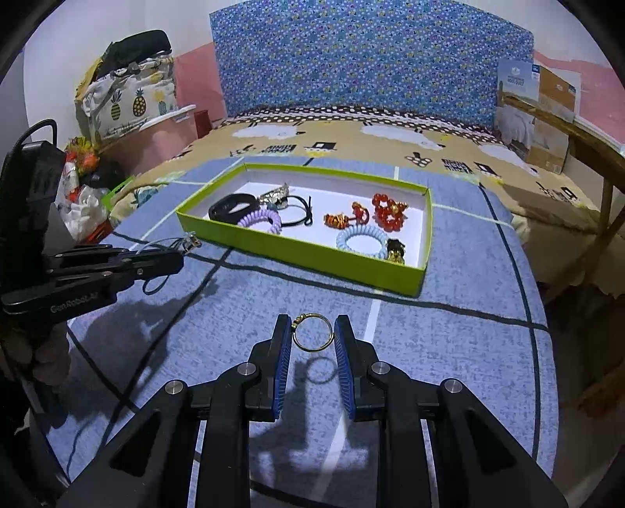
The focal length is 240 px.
<question>Estimate depth: the charm at x=189, y=240. No need to be exact. Spell it out.</question>
<answer>Seventeen centimetres.</answer>
<question>What's the distance from my viewpoint to the tray at x=312, y=258? No need to be exact. Spell it out.</question>
<answer>Twenty-one centimetres.</answer>
<question>For point x=436, y=271 and point x=183, y=400, how much farther from the camera is the first? No need to be exact. Spell it out.</question>
<answer>Fifteen centimetres.</answer>
<question>I'd like the distance from the camera to point x=350, y=184. No need to be exact. Spell it out.</question>
<answer>Thirty-one centimetres.</answer>
<question>Point x=228, y=233 or point x=397, y=93: which one is farther away from the camera?</question>
<answer>Point x=397, y=93.</answer>
